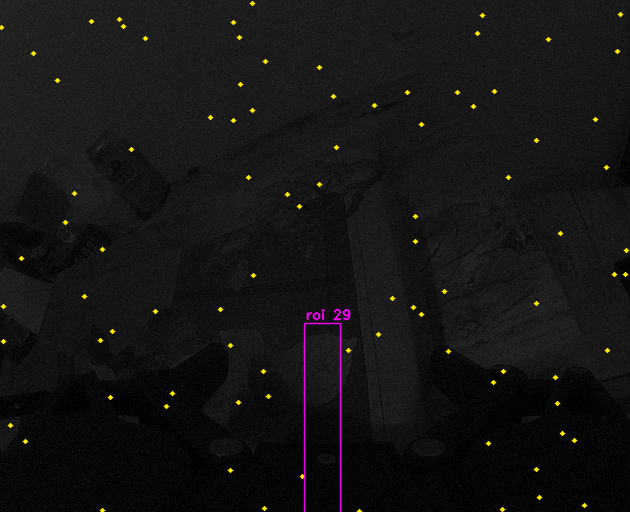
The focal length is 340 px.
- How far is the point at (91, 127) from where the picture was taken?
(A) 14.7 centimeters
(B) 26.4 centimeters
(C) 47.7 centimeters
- (C)
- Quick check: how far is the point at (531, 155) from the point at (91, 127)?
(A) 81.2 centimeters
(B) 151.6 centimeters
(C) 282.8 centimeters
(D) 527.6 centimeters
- (A)
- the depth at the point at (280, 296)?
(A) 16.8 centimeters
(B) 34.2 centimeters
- (A)
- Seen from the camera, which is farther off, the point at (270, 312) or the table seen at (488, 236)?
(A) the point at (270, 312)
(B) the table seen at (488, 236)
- (B)
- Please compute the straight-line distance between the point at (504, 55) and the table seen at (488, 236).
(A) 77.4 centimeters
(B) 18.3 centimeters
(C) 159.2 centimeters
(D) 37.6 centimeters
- (D)
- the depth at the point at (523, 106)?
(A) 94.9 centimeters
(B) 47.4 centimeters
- (B)
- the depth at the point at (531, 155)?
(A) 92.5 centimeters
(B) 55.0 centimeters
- (B)
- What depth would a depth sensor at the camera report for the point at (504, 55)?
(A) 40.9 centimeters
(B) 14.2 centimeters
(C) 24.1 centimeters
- (A)
